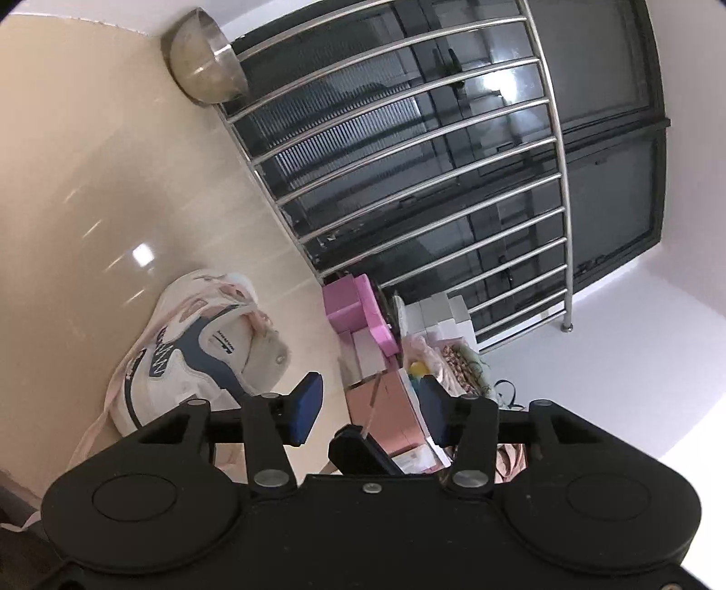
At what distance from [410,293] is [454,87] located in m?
0.671

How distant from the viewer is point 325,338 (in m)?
0.803

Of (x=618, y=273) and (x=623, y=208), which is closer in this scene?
(x=623, y=208)

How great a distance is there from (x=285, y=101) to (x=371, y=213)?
1.353 feet

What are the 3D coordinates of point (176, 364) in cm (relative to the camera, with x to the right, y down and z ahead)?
(-11.4, 3.8, 17.1)

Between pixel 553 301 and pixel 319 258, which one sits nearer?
pixel 319 258

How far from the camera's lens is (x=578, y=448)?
0.063 m

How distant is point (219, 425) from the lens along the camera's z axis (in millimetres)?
84

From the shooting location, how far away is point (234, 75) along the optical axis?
0.574 meters

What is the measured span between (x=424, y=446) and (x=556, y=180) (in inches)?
36.88

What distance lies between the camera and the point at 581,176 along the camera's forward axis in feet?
3.486

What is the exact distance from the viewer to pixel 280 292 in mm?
630

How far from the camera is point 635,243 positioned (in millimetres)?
1328

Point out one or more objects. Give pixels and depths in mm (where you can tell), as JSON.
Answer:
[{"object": "white-and-navy shoe", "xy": [195, 358], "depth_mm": 175}, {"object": "beige floor", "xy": [90, 181]}]

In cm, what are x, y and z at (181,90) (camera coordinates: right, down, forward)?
(-36.7, -40.3, 48.1)

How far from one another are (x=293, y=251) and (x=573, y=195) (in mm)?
1055

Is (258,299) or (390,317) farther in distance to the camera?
(390,317)

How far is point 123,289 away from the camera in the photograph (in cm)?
22.6
